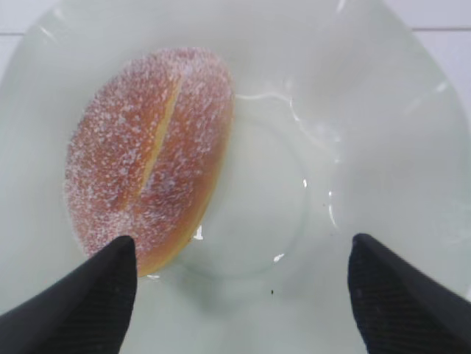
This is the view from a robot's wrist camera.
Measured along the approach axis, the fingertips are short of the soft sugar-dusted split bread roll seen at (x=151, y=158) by 40 mm.
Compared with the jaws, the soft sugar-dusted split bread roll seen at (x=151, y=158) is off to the left.
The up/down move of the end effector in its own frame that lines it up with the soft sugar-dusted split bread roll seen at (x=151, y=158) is 21 mm up.
